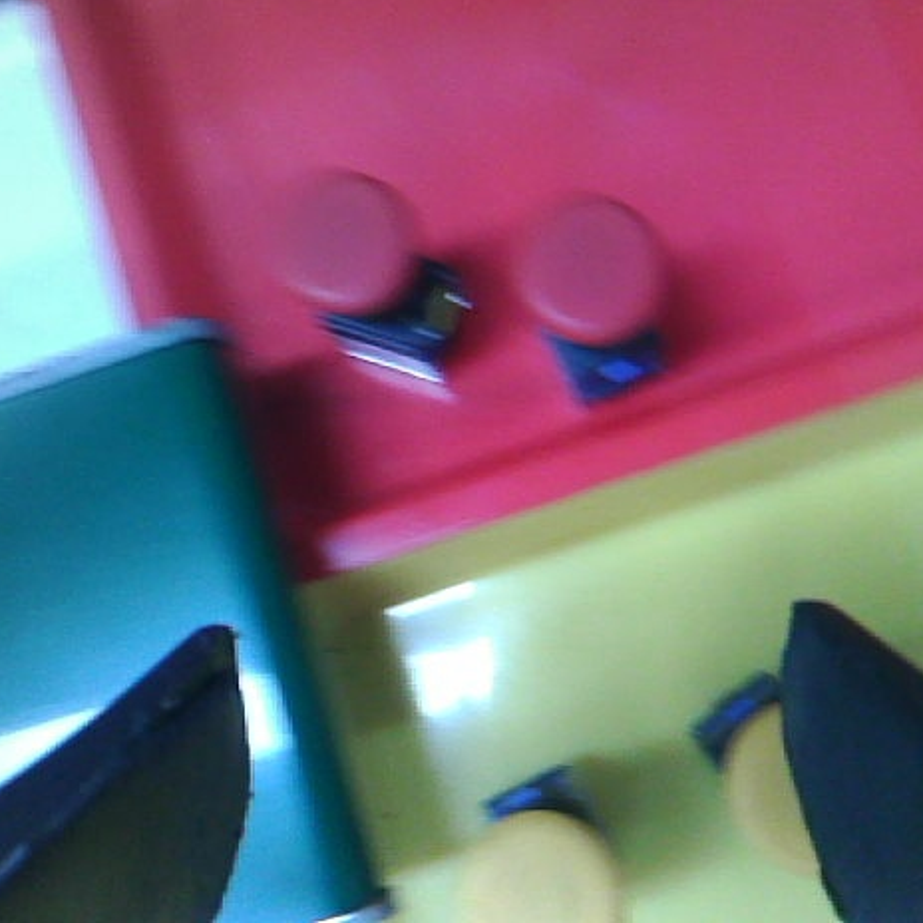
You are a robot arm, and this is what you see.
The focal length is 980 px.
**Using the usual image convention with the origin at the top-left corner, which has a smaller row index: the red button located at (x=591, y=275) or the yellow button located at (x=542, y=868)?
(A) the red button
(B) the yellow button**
(A) the red button

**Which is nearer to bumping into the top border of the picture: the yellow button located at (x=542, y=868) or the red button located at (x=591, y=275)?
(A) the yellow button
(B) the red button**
(B) the red button

